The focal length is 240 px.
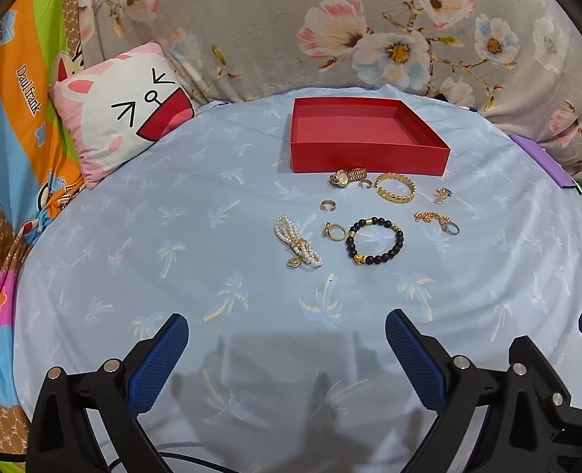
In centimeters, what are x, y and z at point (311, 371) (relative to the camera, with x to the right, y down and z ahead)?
(1.6, 10.1, 16.1)

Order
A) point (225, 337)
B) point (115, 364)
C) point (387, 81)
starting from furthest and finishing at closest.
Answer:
point (387, 81) > point (225, 337) > point (115, 364)

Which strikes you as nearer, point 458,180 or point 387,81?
point 458,180

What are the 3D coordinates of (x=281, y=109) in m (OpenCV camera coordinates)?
(-0.022, -0.303, 0.520)

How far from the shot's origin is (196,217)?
0.29 m

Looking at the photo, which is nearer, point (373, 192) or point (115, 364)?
point (115, 364)

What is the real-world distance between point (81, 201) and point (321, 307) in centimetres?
54.7

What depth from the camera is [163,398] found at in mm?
144

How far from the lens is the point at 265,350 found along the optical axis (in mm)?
175

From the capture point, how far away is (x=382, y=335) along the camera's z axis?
174 millimetres

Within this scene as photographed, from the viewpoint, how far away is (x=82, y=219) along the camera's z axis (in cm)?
33.3

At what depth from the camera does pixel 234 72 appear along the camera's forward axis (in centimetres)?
55.2

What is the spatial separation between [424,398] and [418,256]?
186 mm

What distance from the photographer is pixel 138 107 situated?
0.43 meters

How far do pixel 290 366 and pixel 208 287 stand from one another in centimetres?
10.9

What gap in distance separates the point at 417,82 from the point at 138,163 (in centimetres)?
76.1

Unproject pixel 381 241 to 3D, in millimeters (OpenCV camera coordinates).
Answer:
(96, 5, 242)

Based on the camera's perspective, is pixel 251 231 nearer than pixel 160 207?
Yes

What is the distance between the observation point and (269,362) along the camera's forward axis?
0.17 meters

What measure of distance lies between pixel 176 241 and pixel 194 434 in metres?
0.21

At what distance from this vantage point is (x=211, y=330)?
18.9 cm

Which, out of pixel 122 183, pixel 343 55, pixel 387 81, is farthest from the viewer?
pixel 387 81

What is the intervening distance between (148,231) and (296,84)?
0.56 metres
